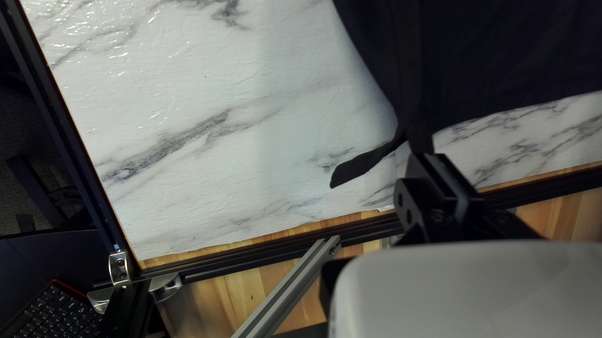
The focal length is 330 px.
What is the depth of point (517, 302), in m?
0.065
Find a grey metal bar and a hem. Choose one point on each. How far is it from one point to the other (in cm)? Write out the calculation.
Grey metal bar: at (288, 288), depth ≈ 32.4 cm
Hem: at (411, 118), depth ≈ 33.9 cm
Gap across the image ≈ 21.1 cm
Depth gap = 33.9 − 32.4 = 1.5 cm
Total distance = √(gap across the image² + depth gap²) = √(21.1² + 1.5²) = 21.2 cm
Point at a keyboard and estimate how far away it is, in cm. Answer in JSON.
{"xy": [50, 313], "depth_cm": 58.5}
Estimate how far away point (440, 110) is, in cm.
35.5
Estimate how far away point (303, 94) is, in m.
0.326
